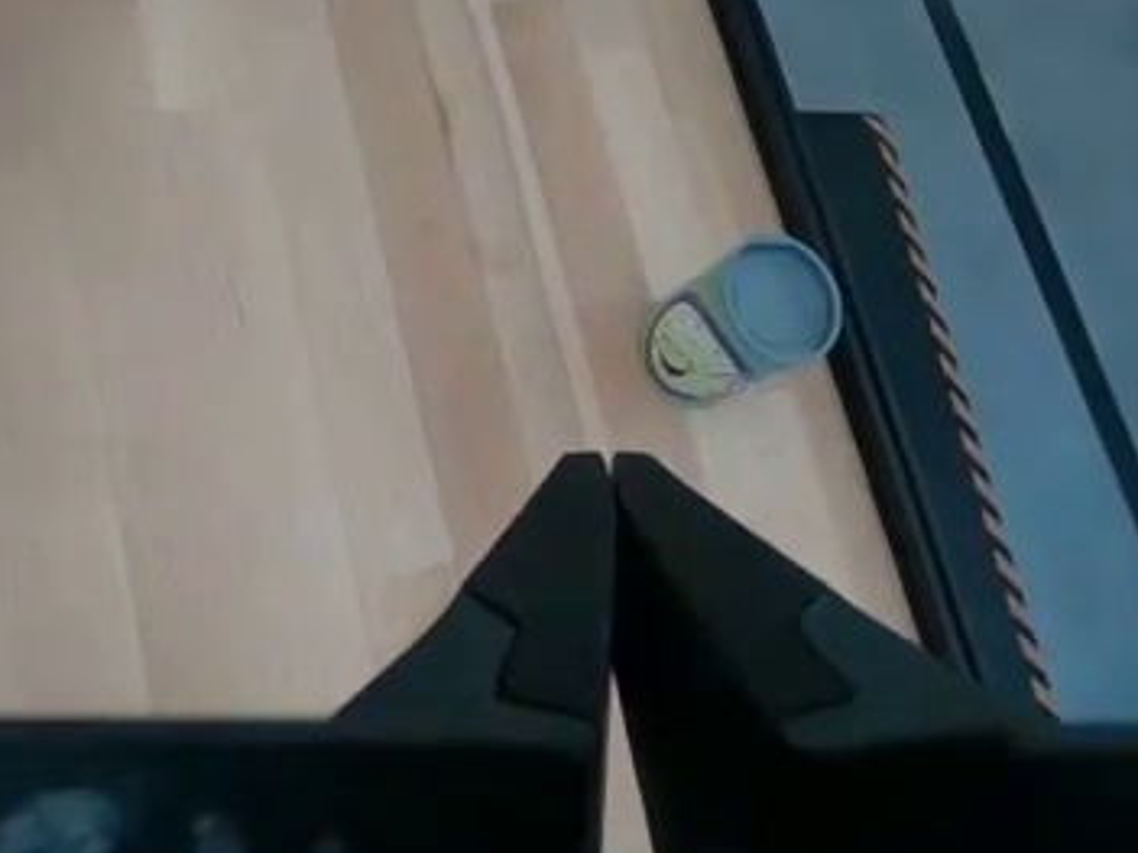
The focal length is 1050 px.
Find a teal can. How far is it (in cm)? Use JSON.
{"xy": [744, 325], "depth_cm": 48.4}
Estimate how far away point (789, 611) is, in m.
0.071
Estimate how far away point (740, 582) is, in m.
0.076
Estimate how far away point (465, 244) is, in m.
0.535
